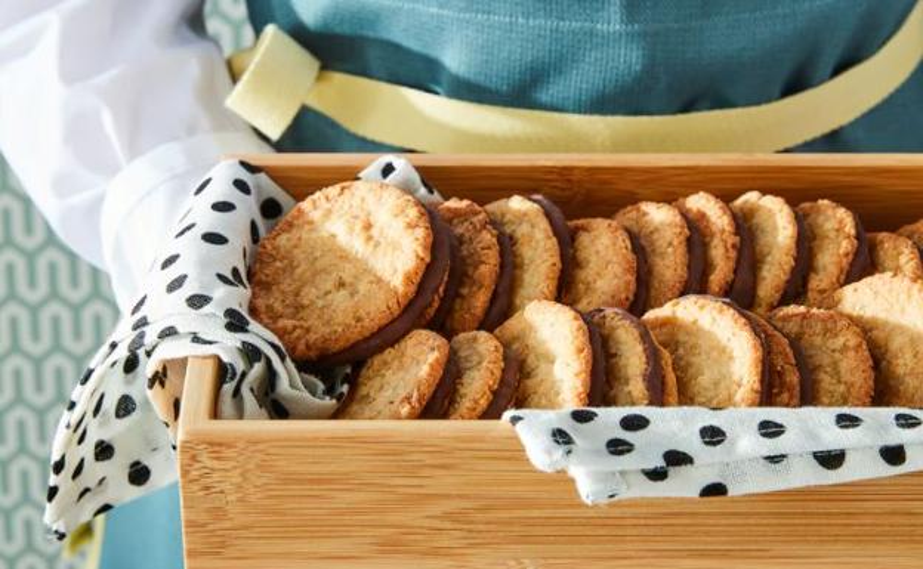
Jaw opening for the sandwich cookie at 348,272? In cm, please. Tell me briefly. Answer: Close to 7.2 cm.
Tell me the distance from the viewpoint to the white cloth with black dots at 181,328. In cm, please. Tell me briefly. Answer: 70.1 cm.
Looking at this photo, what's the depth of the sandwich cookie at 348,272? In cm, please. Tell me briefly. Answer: The depth is 75.6 cm.
